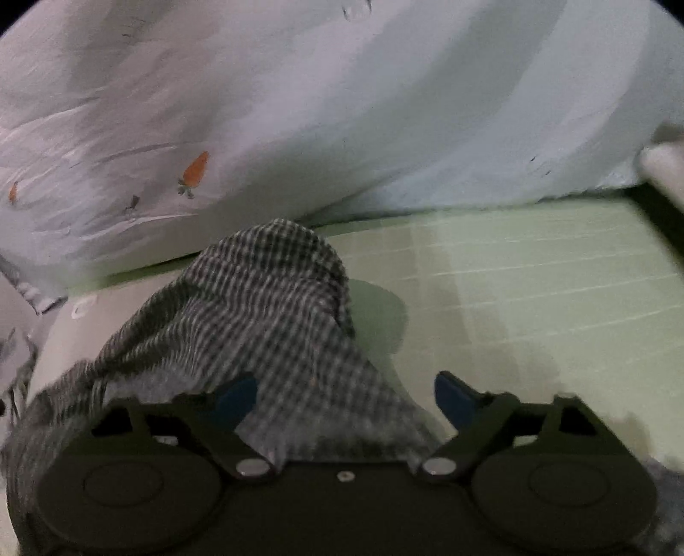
<question>Does the photo show a green ruled mat?</question>
<answer>yes</answer>
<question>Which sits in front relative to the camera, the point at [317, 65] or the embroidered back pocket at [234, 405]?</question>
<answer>I can't tell, because I don't see any embroidered back pocket.</answer>
<question>I'm wondering how far the point at [260, 306] is from the point at [509, 359].</question>
<answer>approx. 21.6 cm</answer>
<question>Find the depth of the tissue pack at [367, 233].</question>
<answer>I can't tell, because I don't see any tissue pack.</answer>
